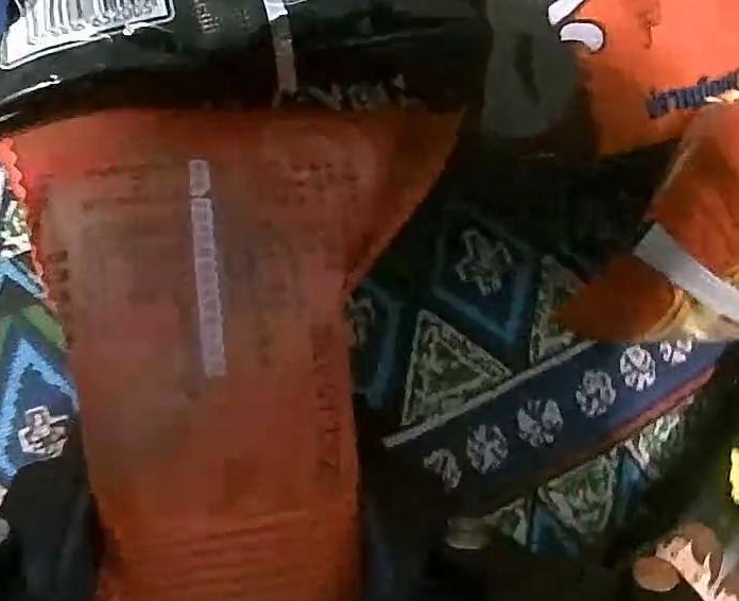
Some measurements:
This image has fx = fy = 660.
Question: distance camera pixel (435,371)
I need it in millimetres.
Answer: 150

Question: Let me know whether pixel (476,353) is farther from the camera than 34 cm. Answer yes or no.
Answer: no

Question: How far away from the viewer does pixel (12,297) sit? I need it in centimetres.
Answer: 13

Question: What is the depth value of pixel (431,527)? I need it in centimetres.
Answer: 9

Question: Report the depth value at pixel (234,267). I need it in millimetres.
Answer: 91

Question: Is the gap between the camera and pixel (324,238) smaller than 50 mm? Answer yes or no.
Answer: no

